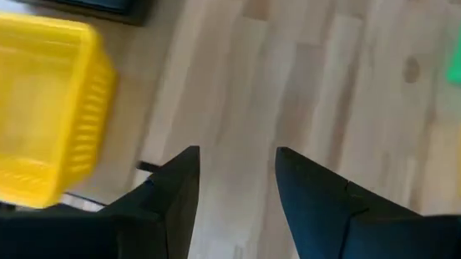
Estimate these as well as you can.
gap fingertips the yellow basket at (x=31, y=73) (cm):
22
